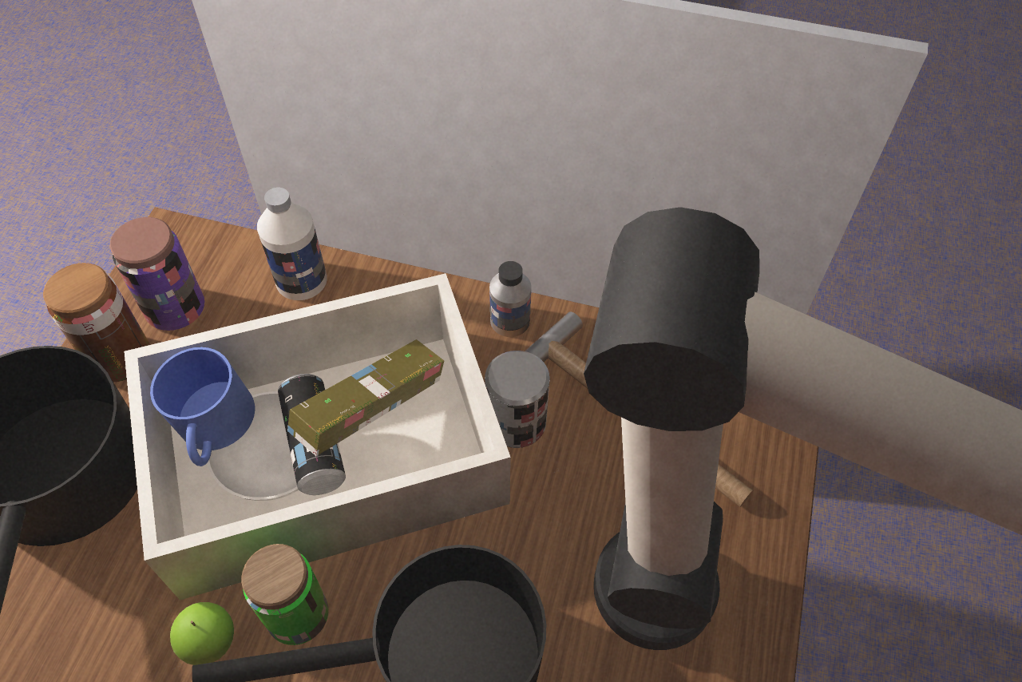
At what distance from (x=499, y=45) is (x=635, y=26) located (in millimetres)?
191

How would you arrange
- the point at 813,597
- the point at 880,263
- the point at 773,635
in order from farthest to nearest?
the point at 880,263 > the point at 813,597 > the point at 773,635

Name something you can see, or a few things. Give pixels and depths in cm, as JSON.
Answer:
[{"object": "jar", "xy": [93, 315], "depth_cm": 105.2}, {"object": "box", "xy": [364, 397], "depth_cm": 102.3}]

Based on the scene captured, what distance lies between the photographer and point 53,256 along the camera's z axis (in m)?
2.427

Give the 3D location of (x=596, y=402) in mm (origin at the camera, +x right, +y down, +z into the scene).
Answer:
(108, 78, 1147)

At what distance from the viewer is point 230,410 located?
39.97 inches

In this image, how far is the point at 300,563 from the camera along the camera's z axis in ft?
2.937

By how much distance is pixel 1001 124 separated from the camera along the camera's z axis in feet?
8.971

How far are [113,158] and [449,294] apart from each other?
6.344 feet

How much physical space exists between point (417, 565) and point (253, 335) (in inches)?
13.36

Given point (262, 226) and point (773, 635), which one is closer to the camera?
point (773, 635)

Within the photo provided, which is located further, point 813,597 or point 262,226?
point 813,597

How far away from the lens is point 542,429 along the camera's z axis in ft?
3.620

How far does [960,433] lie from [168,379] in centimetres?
81.6

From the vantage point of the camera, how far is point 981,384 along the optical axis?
2.220 meters

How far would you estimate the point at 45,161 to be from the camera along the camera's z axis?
2624 millimetres

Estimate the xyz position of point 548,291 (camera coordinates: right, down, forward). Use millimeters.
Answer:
(67, -90, 1648)

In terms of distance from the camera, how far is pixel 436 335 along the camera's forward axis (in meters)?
1.185
